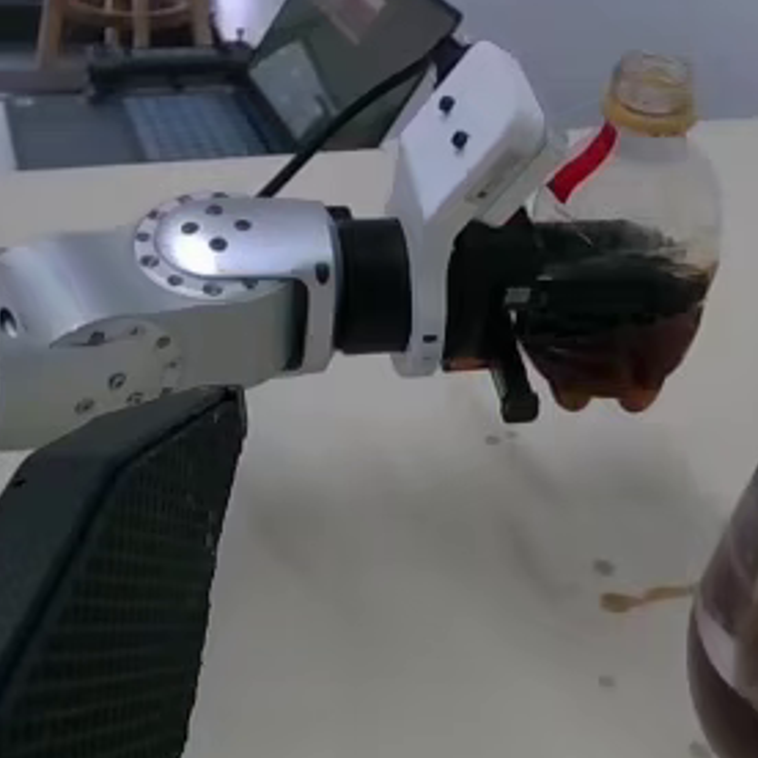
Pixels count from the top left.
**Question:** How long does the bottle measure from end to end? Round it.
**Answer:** 0.13 m

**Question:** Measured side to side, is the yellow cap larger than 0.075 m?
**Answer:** No

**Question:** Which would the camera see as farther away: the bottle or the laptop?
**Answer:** The laptop

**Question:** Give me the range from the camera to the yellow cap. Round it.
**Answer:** 0.37 m

